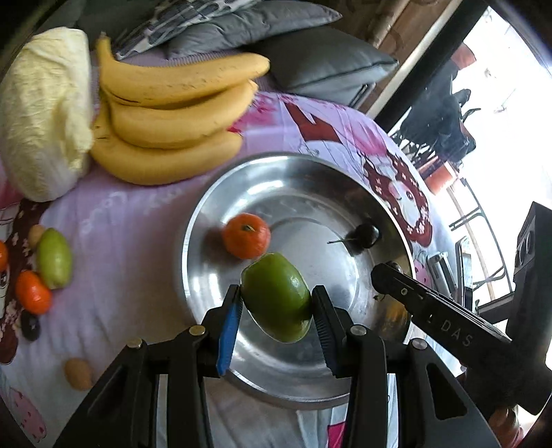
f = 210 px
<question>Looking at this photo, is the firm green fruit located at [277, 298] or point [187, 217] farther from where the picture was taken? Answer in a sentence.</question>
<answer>The more distant is point [187, 217].</answer>
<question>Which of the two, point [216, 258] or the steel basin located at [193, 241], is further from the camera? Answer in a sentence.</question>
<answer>Point [216, 258] is further away.</answer>
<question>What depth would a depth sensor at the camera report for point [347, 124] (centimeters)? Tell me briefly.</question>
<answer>Roughly 36.2 centimeters from the viewpoint.</answer>
